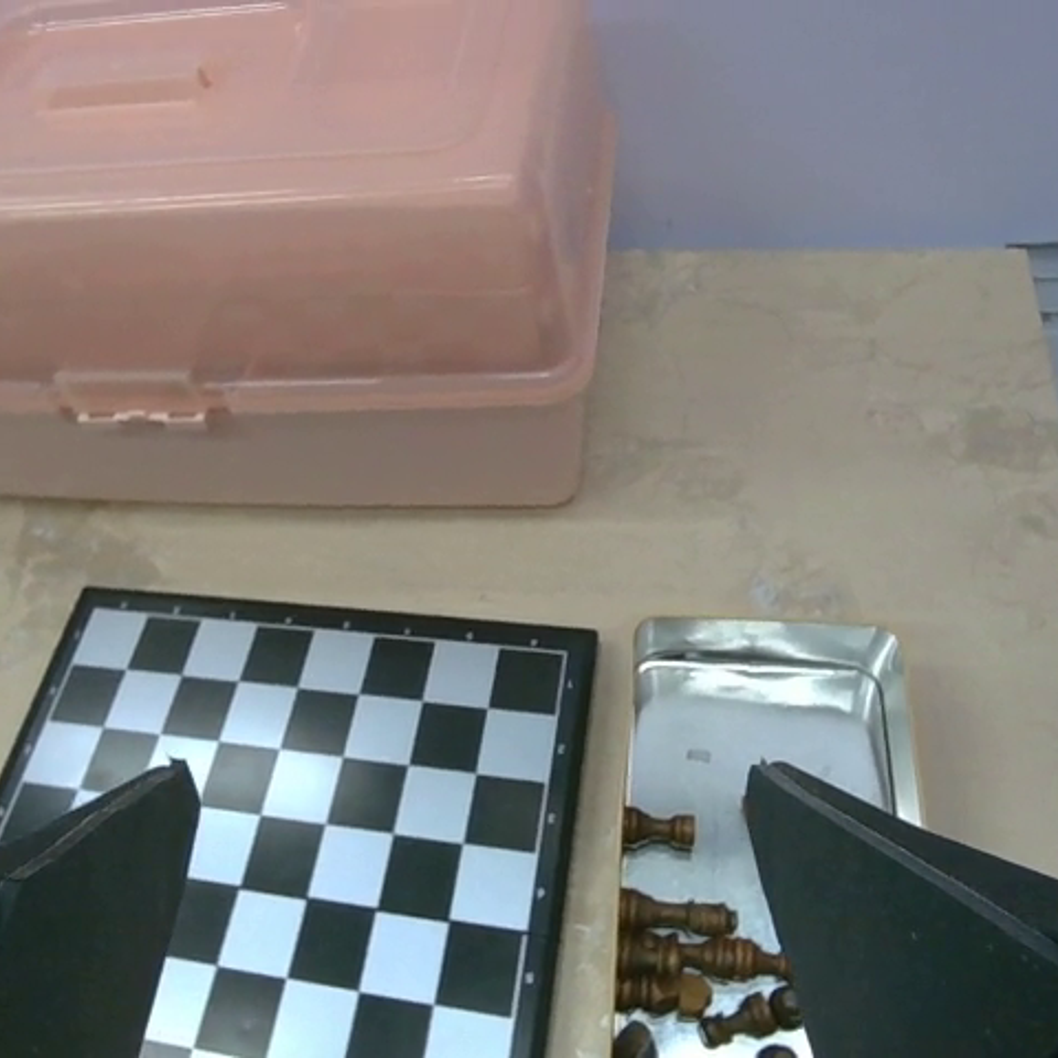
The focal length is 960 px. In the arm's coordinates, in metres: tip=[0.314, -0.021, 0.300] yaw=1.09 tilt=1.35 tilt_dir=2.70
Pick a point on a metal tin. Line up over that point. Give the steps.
Metal tin: at (759, 688)
Where the gripper would land: (593, 1043)
Error right in the picture ≈ 0.087 m
Error up in the picture ≈ 0.142 m
Picture right, in the arm's axes = (cos(yaw), sin(yaw)) = (cos(1.09), sin(1.09)) = (0.462, 0.887)
Picture up, in the arm's axes = (-sin(yaw), cos(yaw)) = (-0.887, 0.462)
Move = error right · picture right + error up · picture up = 0.087 · (0.462, 0.887) + 0.142 · (-0.887, 0.462) = (-0.086, 0.143) m
Goal = tip + move = (0.314, -0.021) + (-0.086, 0.143) = (0.228, 0.122) m
Length of the move = √((-0.086)² + 0.143²) = 0.167 m
Already lined up (within 0.02 m)? 0.167 ≥ 0.02, so no
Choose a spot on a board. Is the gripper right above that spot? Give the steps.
Board: at (375, 732)
Where the gripper would land: (593, 1043)
Error right in the picture ≈ -0.092 m
Error up in the picture ≈ 0.131 m
Picture right, in the arm's axes = (cos(yaw), sin(yaw)) = (cos(1.09), sin(1.09)) = (0.462, 0.887)
Picture up, in the arm's axes = (-sin(yaw), cos(yaw)) = (-0.887, 0.462)
Move = error right · picture right + error up · picture up = -0.092 · (0.462, 0.887) + 0.131 · (-0.887, 0.462) = (-0.159, -0.021) m
Goal = tip + move = (0.314, -0.021) + (-0.159, -0.021) = (0.155, -0.042) m
Length of the move = √((-0.159)² + (-0.021)²) = 0.160 m
Lined up (within 0.02 m)? 0.160 ≥ 0.02, so no
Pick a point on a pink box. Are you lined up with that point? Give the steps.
Pink box: at (162, 247)
Where the gripper would land: (593, 1043)
Error right in the picture ≈ -0.146 m
Error up in the picture ≈ 0.274 m
Picture right, in the arm's axes = (cos(yaw), sin(yaw)) = (cos(1.09), sin(1.09)) = (0.462, 0.887)
Picture up, in the arm's axes = (-sin(yaw), cos(yaw)) = (-0.887, 0.462)
Move = error right · picture right + error up · picture up = -0.146 · (0.462, 0.887) + 0.274 · (-0.887, 0.462) = (-0.310, -0.003) m
Goal = tip + move = (0.314, -0.021) + (-0.310, -0.003) = (0.004, -0.024) m
Length of the move = √((-0.310)² + (-0.003)²) = 0.310 m
Lined up (within 0.02 m)? 0.310 ≥ 0.02, so no
